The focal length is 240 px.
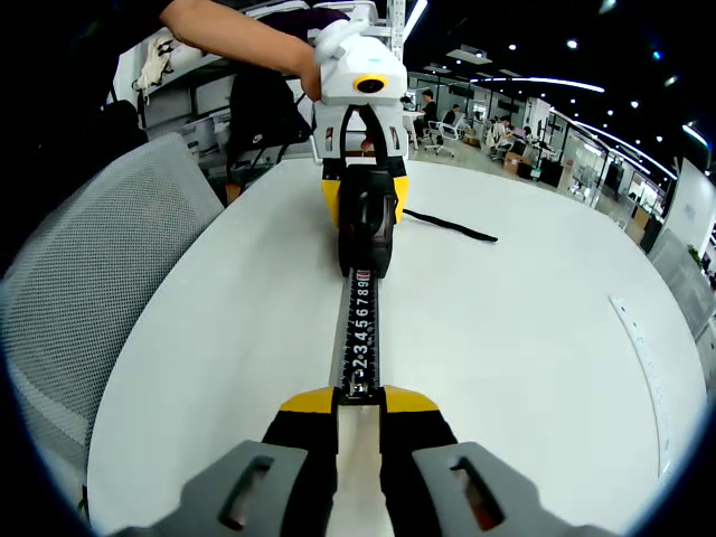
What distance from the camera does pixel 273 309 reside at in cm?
18.2

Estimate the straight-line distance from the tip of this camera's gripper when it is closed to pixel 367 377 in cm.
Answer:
0.4

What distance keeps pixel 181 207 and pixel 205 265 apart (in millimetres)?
123

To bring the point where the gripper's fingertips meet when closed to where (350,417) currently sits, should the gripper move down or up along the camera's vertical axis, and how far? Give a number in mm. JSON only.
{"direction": "down", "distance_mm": 23}

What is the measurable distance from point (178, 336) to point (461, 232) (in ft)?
1.078

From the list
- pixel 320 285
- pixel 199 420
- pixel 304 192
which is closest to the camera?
pixel 199 420

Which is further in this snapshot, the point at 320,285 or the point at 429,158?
the point at 429,158

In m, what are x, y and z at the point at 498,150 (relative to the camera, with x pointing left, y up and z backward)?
(-2.871, 2.651, -3.883)

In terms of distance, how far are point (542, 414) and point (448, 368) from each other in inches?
3.45

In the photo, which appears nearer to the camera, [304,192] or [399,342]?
[399,342]

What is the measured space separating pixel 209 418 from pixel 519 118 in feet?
22.339

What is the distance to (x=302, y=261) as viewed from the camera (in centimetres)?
22.7

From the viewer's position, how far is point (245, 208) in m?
0.316

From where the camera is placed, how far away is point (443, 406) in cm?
12.8

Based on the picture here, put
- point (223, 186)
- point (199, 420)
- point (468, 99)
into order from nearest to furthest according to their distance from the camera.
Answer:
point (199, 420), point (223, 186), point (468, 99)

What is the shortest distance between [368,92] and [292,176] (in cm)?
30.4

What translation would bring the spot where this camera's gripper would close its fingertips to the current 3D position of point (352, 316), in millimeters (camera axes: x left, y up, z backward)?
(10, 34, -34)

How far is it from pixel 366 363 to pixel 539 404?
0.137 metres

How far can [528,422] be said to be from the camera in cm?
11.0

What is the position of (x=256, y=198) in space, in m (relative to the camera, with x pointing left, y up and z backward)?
(0.171, 0.126, -0.343)

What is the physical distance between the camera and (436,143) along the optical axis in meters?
3.840

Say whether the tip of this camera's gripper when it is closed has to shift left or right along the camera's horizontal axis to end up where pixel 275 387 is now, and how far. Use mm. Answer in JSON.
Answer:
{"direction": "left", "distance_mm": 60}

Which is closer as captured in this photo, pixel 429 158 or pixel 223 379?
pixel 223 379

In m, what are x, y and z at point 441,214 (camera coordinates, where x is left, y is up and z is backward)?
(-0.111, 0.087, -0.314)

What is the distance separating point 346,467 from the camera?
0.100m

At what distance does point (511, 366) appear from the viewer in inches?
5.73

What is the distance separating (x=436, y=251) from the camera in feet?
0.811
